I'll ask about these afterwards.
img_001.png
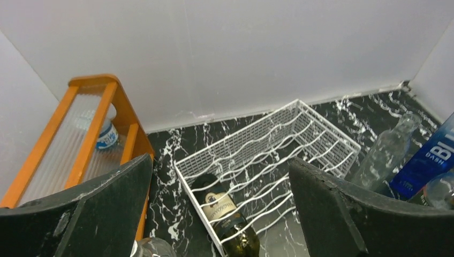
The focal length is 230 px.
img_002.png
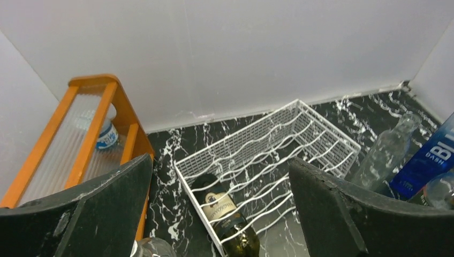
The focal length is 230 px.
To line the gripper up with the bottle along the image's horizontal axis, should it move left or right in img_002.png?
Right
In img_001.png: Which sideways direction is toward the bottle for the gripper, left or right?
Right
